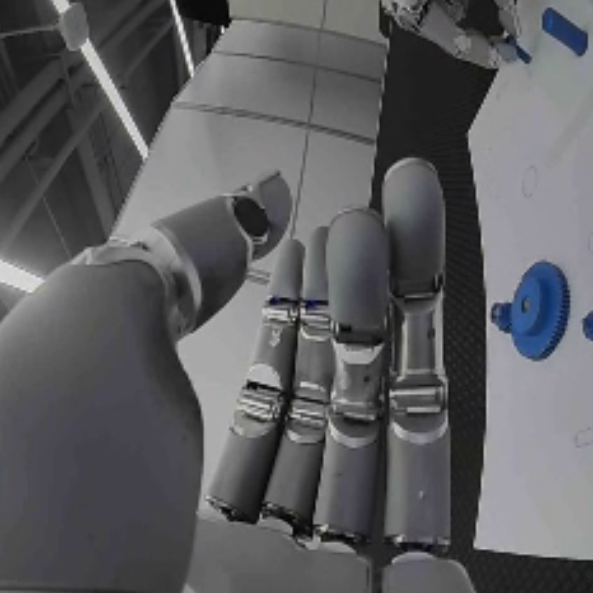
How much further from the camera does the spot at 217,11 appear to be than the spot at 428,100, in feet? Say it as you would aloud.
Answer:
five feet
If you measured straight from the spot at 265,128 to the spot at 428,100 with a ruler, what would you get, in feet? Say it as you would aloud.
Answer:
five feet
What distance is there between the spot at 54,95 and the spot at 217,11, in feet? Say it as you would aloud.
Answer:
four feet
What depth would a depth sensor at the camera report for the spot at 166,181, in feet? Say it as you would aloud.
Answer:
six feet
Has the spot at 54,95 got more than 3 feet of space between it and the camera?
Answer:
yes
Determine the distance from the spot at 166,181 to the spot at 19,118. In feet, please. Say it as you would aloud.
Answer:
four feet
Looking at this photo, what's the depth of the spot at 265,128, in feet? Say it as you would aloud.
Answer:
six feet
